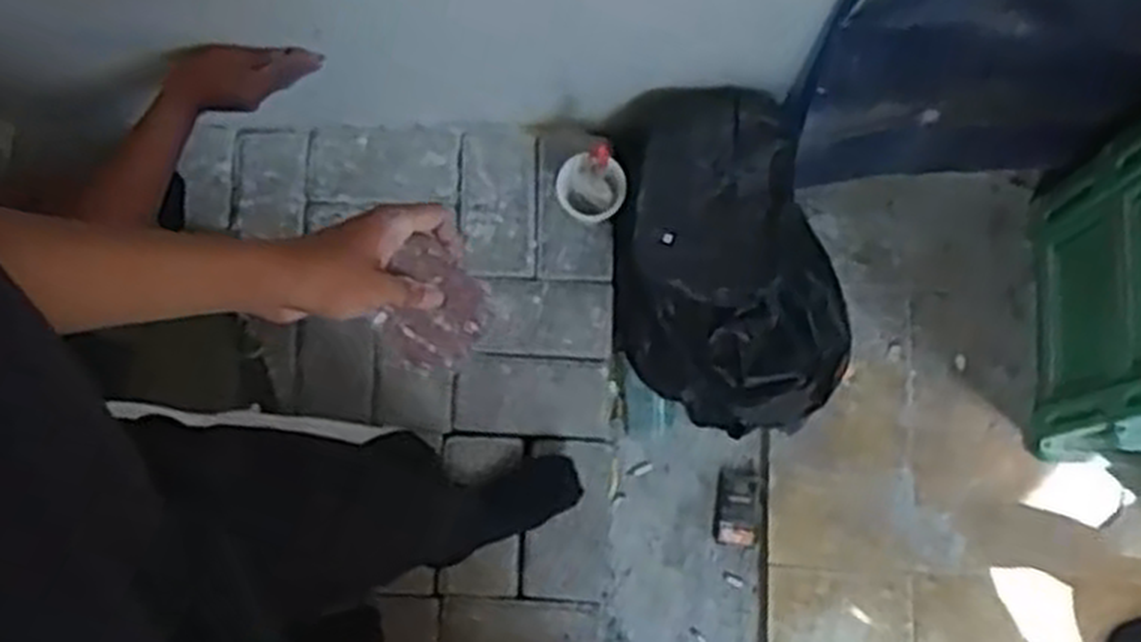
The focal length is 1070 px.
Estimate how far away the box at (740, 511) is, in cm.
149.4
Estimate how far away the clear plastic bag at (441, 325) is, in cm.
73.1
